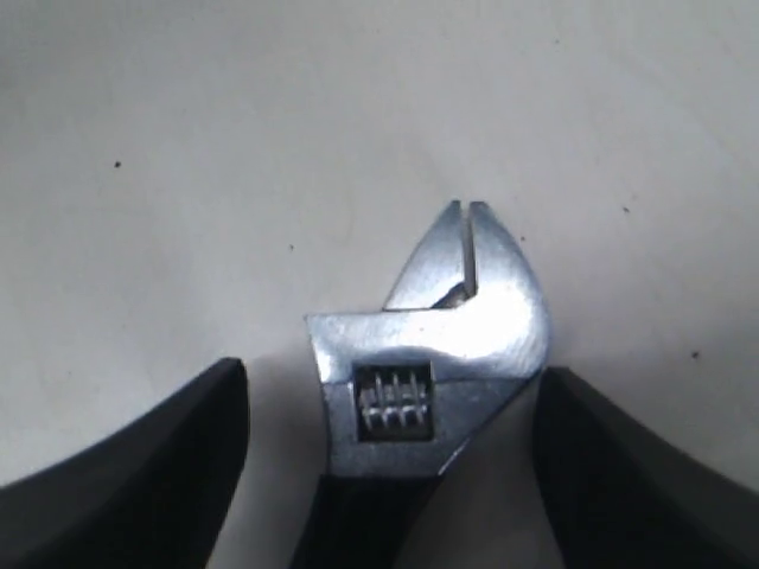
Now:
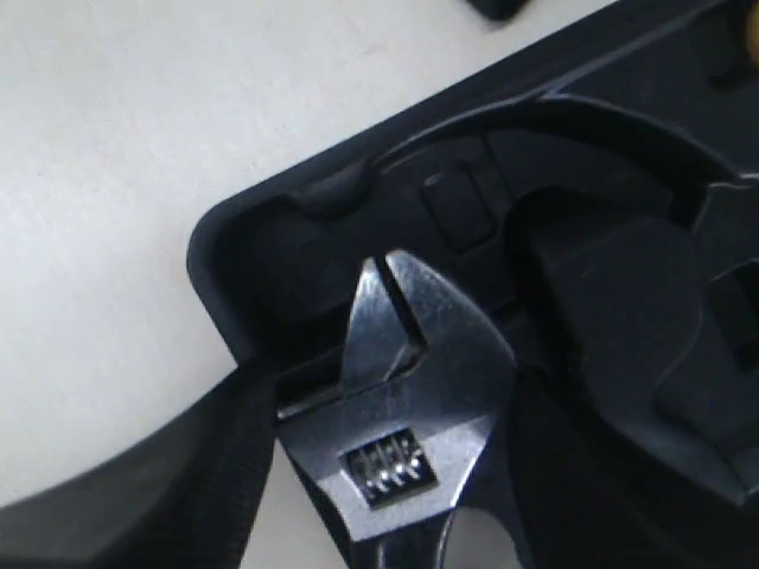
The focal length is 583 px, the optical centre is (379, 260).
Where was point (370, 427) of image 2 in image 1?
moved
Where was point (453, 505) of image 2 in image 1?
moved
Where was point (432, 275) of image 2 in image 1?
moved
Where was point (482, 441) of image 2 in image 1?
moved
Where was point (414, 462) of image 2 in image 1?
moved
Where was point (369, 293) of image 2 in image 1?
moved
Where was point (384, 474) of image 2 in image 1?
moved
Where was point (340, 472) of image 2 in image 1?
moved
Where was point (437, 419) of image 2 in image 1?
moved
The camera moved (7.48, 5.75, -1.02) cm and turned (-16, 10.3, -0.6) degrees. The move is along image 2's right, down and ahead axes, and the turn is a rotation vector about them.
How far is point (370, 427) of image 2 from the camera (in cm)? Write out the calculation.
Match in image 1: it moved, so can't triangulate
Depth ≈ 11.7 cm
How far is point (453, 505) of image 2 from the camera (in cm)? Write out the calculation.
Match in image 1: it moved, so can't triangulate
Depth ≈ 11.8 cm
